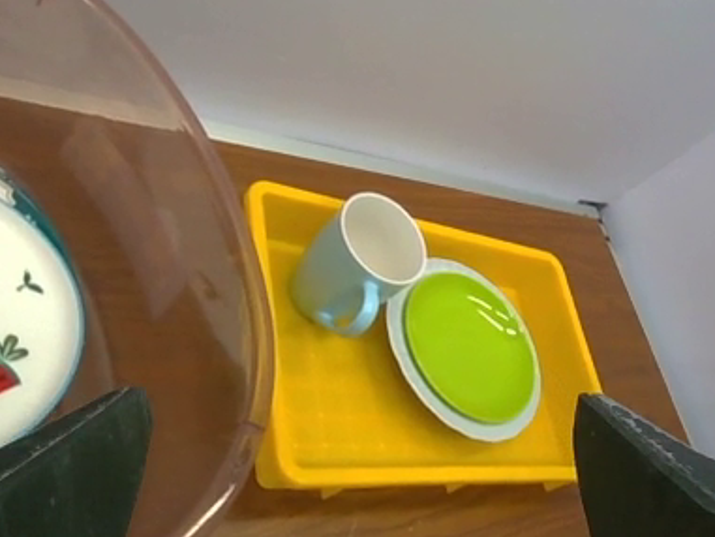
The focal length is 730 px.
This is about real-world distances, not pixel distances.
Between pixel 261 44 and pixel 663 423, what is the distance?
2.077ft

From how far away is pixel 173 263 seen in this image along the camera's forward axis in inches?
18.66

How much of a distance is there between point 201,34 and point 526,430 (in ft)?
1.54

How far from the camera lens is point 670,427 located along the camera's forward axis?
0.87 m

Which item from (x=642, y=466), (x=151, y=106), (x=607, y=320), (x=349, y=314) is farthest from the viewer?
(x=607, y=320)

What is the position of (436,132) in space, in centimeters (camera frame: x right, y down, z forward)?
(8.7, -14.9, 80.4)

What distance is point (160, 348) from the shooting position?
1.784 ft

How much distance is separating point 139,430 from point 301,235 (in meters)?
0.50

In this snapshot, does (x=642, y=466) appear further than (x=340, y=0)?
No

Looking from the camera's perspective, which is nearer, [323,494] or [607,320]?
[323,494]

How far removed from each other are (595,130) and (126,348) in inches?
24.16

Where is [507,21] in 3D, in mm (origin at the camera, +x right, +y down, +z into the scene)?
(140, -230, 678)

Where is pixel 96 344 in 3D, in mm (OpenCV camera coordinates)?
(-179, 52, 512)

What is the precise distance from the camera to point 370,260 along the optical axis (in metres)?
0.60

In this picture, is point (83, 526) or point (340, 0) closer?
point (83, 526)

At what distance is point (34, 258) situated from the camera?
0.49m

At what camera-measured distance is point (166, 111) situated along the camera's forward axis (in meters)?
0.45

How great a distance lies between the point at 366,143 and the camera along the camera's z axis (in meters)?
0.79

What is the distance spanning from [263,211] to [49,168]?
6.39 inches

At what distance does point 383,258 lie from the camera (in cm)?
59.8

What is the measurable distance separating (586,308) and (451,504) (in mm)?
365

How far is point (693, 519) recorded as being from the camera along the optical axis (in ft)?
0.28

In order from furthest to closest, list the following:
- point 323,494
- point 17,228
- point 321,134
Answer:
point 321,134
point 323,494
point 17,228
